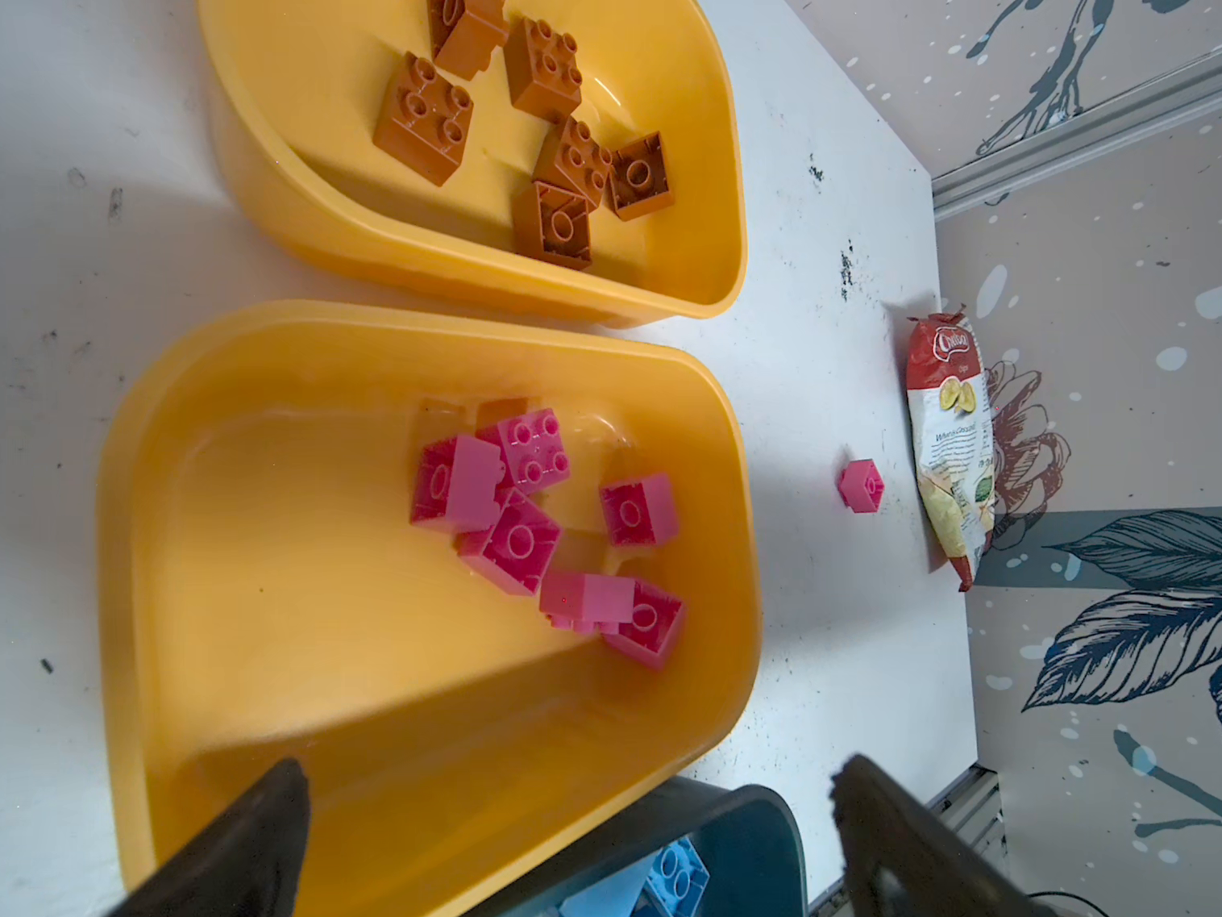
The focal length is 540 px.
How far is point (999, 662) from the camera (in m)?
0.685
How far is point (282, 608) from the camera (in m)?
0.189
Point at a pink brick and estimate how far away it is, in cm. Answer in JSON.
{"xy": [452, 495], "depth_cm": 19.9}
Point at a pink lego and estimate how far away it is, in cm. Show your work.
Location: (640, 506)
Opposite edges: (605, 520), (673, 505)
Span in pixels = √((673 - 605)² + (520 - 505)²) = 70 px
Actual span ≈ 3.8 cm
Depth = focal length · actual span / span in pixels = 540 · 3.8 / 70 = 29.3 cm
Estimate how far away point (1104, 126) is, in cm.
63.7
